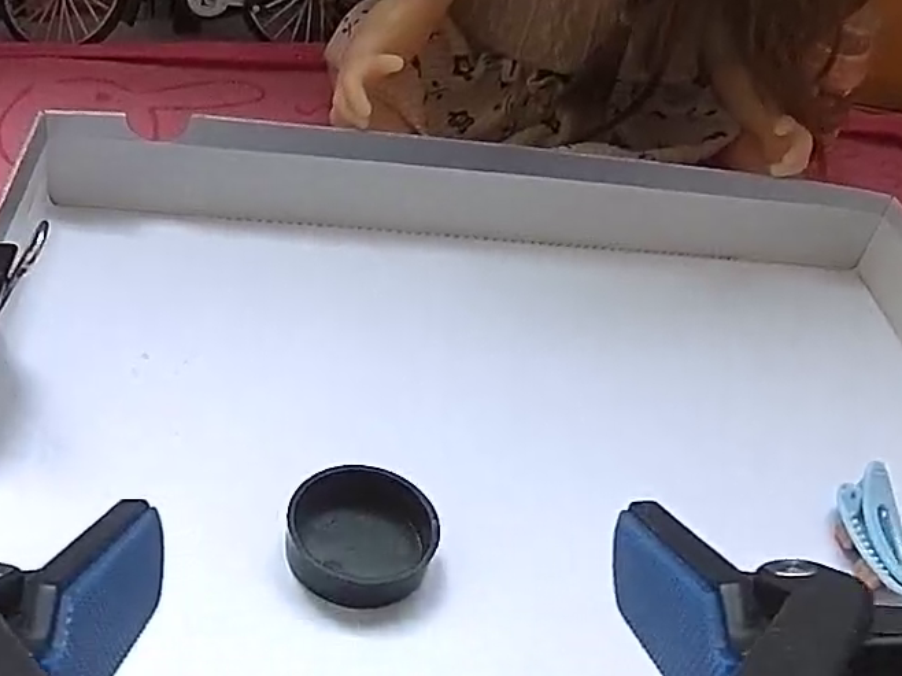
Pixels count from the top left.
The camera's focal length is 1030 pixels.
If the left and right halves of the photo were swapped, would the light blue hair clip end up in the left half? Yes.
Which image direction, right or left, takes a centred tool toward the light blue hair clip? Right.
